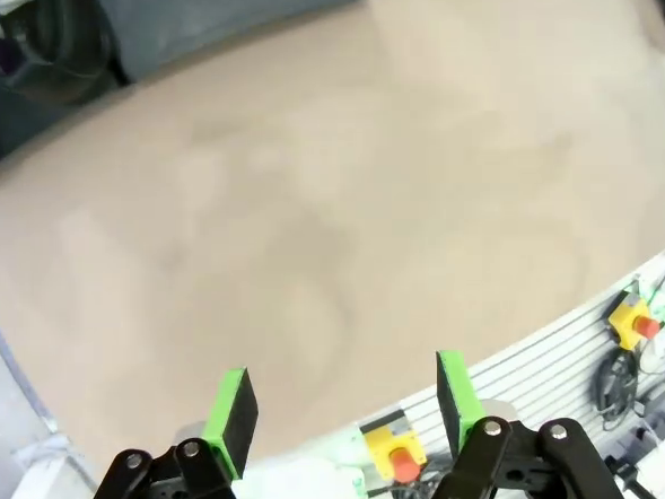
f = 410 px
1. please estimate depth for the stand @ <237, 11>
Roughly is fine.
It's roughly 0.26 meters from the lens.
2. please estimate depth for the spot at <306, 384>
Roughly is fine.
It's roughly 0.41 meters from the lens.
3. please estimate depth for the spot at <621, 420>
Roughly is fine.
It's roughly 0.68 meters from the lens.
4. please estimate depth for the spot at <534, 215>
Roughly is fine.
It's roughly 0.41 meters from the lens.
